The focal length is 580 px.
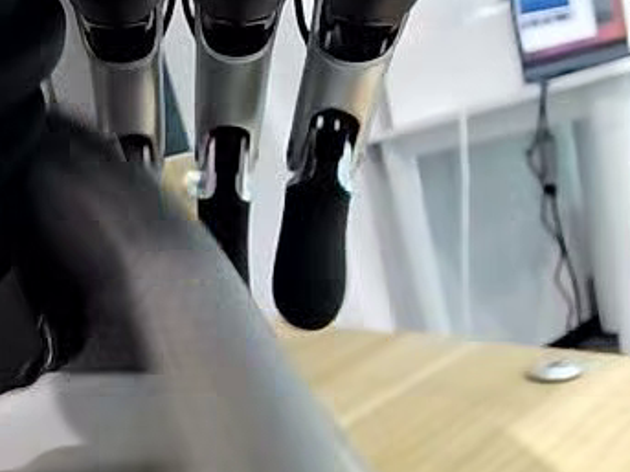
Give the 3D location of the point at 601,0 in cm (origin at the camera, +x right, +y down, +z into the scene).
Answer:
(44.9, -37.6, 109.3)

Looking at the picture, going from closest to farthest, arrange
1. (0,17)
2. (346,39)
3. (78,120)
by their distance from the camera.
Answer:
(0,17), (78,120), (346,39)

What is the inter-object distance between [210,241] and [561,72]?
1.07 m

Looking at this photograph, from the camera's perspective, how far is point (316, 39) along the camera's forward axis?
0.416 feet

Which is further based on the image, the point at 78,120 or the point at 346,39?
the point at 346,39

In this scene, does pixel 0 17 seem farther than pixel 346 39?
No

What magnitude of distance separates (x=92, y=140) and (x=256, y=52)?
6.9 centimetres

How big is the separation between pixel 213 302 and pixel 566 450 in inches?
3.07

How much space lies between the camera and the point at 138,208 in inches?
2.90

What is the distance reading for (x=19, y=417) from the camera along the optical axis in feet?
0.47

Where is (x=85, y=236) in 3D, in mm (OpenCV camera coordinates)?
(-29, 0, 71)

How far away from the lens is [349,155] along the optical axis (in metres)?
0.14

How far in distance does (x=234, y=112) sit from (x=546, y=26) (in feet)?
3.27

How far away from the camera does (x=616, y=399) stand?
128 mm

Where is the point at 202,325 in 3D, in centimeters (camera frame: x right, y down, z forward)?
(-1.4, 1.1, 7.0)

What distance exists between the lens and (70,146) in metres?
0.07

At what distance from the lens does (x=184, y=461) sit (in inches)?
2.59

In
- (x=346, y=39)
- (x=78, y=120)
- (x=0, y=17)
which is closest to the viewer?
(x=0, y=17)

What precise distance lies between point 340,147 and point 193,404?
0.260ft

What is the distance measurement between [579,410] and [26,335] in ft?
0.35

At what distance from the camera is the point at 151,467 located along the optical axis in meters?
0.12

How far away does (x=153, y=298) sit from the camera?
70 mm

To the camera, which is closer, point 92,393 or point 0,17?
point 0,17
